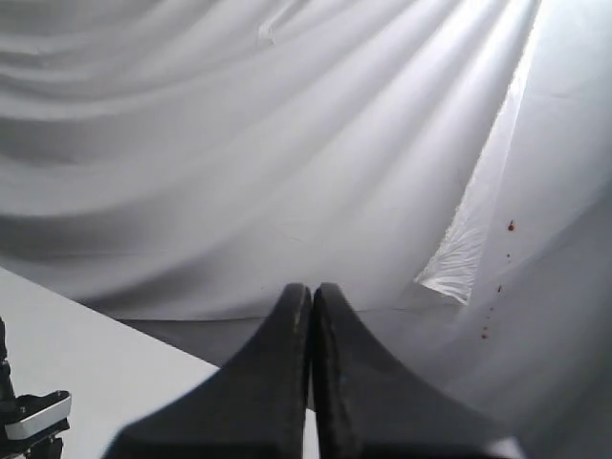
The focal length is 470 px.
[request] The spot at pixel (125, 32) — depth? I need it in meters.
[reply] 1.22m
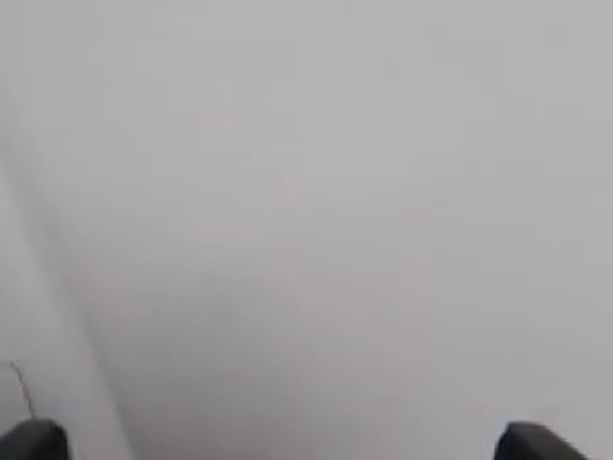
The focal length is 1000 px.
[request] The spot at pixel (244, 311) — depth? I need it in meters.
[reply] 0.21m
